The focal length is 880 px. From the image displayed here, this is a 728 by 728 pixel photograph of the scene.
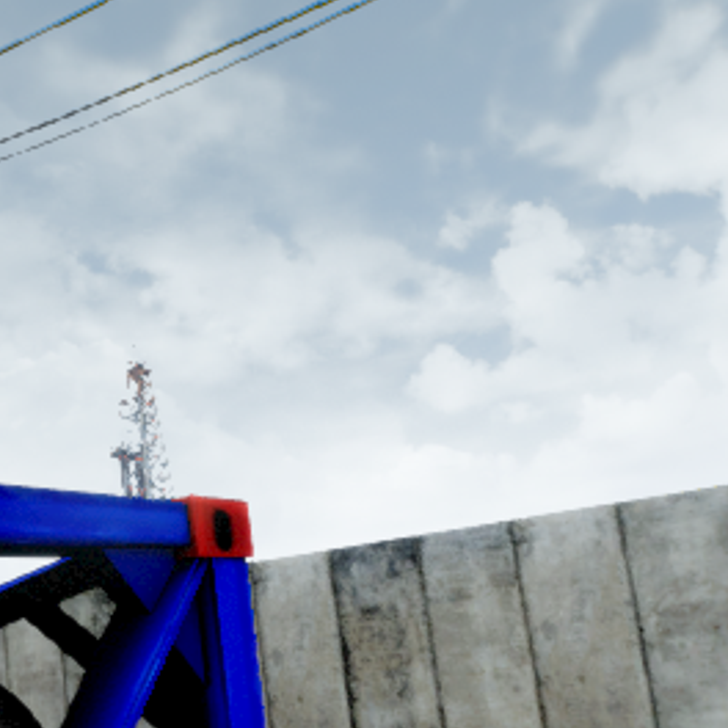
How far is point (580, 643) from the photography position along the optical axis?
9.96m

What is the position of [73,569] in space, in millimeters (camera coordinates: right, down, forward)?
(-682, 490, 1954)

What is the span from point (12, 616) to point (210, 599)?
1.83ft

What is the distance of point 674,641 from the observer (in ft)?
31.4

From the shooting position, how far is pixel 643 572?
32.3ft

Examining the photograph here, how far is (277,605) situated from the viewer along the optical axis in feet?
38.2

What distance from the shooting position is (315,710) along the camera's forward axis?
1108 centimetres

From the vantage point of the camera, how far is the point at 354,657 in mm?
11019

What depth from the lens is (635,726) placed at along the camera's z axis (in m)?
9.52

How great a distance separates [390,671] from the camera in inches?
425

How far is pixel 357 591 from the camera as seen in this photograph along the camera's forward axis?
11.2 metres

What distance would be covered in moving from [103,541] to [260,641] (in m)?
10.7

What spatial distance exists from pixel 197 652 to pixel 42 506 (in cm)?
55

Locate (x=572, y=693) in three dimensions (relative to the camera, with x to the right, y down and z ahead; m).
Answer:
(2.35, 3.84, 9.86)

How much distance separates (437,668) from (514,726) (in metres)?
1.13

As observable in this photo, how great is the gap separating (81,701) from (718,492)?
30.6ft

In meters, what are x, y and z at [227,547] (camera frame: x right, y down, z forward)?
(-0.31, 0.42, 1.89)
